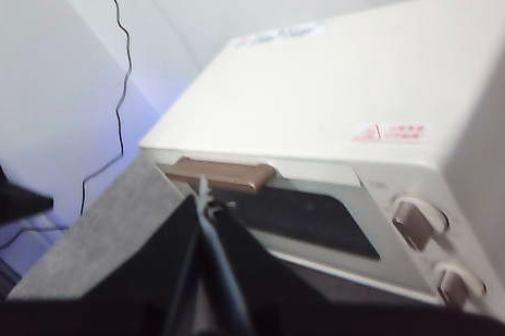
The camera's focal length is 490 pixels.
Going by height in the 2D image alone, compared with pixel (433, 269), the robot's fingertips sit higher.
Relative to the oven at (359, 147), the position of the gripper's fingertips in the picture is lower.
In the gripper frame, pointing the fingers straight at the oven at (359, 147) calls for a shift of 11 cm right and 7 cm down.
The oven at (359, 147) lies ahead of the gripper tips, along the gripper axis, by 19 cm.
